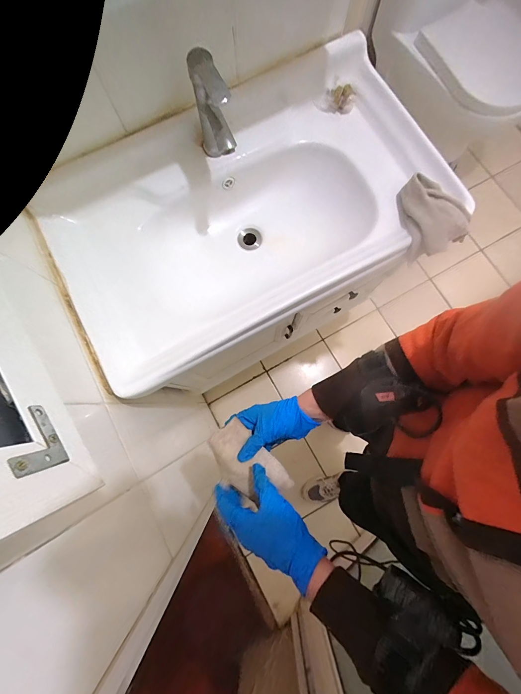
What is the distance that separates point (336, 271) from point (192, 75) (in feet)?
1.340

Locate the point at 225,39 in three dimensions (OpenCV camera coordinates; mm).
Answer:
(-63, -565, 532)

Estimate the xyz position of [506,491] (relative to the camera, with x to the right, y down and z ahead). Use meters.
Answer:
(0.187, 0.110, 0.221)

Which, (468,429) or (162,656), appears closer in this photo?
(468,429)

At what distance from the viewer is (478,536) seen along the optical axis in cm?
23.2

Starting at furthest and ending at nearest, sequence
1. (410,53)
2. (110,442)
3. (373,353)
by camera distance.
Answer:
1. (410,53)
2. (110,442)
3. (373,353)

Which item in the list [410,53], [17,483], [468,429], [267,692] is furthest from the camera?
[410,53]

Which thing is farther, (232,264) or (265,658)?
(265,658)

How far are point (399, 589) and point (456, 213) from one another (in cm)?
65.0

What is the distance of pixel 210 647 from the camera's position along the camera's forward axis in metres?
1.327

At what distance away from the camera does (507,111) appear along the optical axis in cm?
108.6

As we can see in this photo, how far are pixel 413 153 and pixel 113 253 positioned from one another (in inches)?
26.92

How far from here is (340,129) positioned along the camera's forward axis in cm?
68.5

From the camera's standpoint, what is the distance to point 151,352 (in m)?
0.596

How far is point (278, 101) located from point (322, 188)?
21.0 cm

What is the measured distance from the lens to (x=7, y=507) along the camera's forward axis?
0.161 meters

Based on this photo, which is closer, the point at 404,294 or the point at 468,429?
the point at 468,429

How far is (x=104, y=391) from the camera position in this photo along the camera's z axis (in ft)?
1.705

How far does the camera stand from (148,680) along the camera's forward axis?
1361 mm

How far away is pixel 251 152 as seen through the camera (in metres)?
0.645

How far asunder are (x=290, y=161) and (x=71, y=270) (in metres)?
0.532

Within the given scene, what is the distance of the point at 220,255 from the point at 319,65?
1.492 ft

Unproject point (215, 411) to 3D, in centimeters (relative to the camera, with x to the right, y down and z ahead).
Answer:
(-21.2, 30.3, 136.6)
